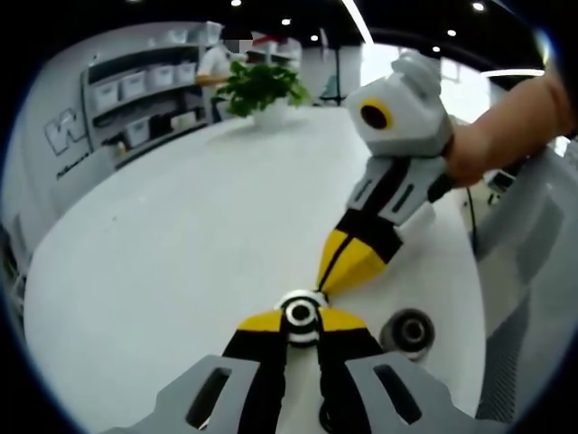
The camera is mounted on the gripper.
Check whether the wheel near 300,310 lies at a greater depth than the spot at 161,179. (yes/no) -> no
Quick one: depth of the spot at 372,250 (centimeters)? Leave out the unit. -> 11.5
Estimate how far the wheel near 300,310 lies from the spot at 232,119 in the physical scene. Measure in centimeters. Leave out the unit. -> 132.0
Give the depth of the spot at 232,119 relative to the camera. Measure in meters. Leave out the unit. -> 1.120
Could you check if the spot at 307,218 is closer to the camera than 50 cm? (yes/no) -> yes
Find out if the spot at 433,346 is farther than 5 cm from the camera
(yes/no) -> yes
